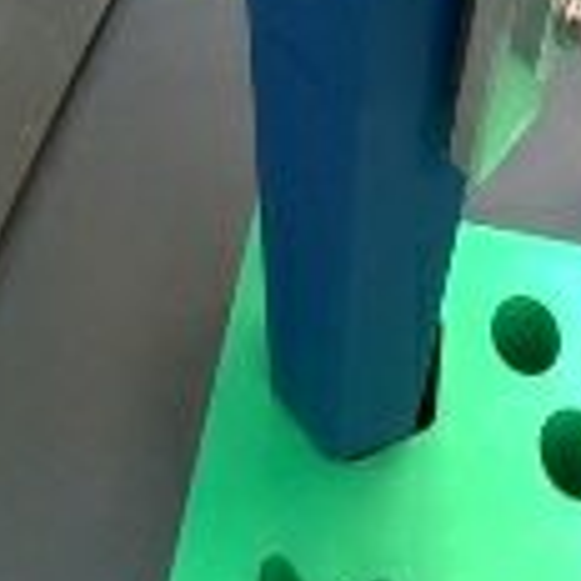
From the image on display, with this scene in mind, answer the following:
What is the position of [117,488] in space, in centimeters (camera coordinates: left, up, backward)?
(6.1, -5.2, -28.7)

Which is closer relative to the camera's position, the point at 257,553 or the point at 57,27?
the point at 257,553

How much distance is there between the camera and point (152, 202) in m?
0.336

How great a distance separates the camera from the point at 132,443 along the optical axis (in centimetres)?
29.4

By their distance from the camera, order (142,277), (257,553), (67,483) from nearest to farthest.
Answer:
(257,553) → (67,483) → (142,277)

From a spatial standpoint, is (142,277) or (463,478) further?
(142,277)

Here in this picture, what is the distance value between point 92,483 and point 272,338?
0.335ft

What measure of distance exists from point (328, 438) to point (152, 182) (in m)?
0.152

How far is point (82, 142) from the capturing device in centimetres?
35.1

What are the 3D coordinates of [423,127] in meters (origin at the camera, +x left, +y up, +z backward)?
(-0.025, 0.023, -0.145)

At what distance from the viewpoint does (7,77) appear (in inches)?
13.33

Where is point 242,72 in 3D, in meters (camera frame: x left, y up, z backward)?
(0.022, 0.077, -0.364)

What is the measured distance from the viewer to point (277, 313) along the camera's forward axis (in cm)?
20.9

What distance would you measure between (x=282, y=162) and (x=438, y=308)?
55mm

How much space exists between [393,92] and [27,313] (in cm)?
22.2

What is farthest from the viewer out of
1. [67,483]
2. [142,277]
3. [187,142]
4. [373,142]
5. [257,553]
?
[187,142]

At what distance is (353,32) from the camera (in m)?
0.124

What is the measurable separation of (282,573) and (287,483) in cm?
1.9

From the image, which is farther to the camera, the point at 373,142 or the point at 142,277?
the point at 142,277

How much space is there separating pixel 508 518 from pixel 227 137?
182mm

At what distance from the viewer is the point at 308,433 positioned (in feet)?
0.767

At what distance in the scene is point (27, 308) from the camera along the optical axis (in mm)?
319

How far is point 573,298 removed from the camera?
25.1 cm
